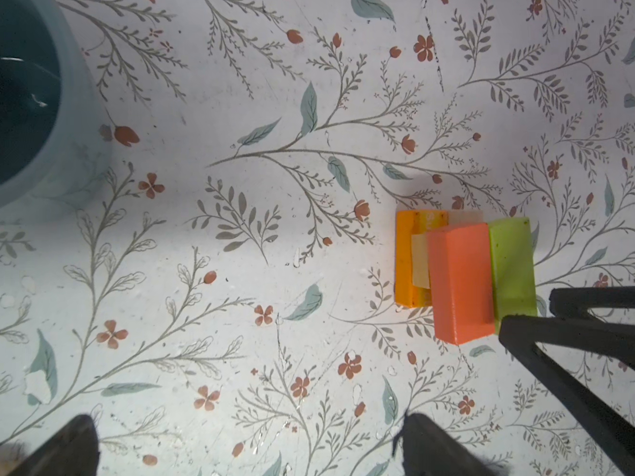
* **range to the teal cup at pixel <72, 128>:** 8.4 centimeters
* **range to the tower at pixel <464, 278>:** 19.6 centimeters
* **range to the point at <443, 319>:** 19.9 centimeters
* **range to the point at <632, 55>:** 33.3 centimeters
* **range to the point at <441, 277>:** 19.7 centimeters
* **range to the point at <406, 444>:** 10.0 centimeters
